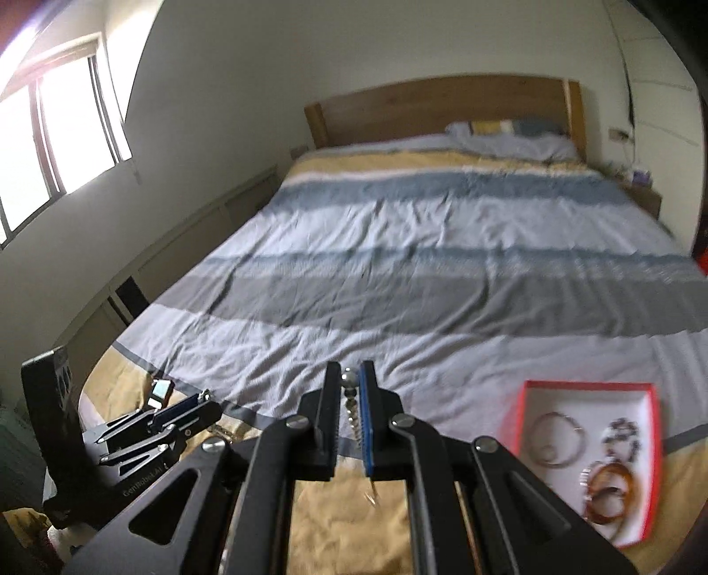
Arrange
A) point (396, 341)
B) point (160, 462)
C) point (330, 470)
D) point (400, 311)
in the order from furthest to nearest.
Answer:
point (400, 311) > point (396, 341) > point (160, 462) > point (330, 470)

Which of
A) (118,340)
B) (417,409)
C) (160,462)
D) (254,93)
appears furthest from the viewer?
(254,93)

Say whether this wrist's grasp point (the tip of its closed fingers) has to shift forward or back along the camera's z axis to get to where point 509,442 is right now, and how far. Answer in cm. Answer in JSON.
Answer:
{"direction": "forward", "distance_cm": 10.7}

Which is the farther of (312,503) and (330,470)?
(312,503)

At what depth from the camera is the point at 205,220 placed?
1500 mm

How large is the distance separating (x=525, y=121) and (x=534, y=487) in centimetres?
178.1

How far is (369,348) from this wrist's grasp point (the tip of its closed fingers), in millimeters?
283

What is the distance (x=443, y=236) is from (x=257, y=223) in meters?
0.769

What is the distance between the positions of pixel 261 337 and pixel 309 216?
23.10 inches

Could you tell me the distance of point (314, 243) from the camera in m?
0.755

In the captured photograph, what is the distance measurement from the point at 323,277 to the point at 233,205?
145.7 centimetres

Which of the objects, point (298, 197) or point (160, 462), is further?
point (298, 197)

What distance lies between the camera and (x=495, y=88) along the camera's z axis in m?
1.056

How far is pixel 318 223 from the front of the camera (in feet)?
2.862

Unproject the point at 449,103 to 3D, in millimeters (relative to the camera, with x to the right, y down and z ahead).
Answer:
(596, -1164, 1239)

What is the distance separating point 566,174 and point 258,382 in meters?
1.340

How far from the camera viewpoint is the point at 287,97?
156.5 centimetres

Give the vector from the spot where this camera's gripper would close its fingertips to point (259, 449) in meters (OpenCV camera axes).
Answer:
(-0.025, 0.003, -0.069)

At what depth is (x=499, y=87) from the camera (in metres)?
1.043

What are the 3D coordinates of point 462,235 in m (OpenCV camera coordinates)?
(0.268, -0.150, 0.601)

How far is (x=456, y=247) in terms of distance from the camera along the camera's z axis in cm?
56.5

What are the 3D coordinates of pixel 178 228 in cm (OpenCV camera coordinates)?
(-100.7, -40.9, 132.7)

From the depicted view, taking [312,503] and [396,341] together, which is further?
[396,341]

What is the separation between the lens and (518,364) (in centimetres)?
30.9

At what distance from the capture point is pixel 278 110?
1.651m

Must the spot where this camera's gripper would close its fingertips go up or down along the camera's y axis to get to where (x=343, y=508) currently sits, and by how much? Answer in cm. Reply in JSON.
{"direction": "down", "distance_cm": 19.1}

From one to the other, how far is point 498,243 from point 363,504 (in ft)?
1.856
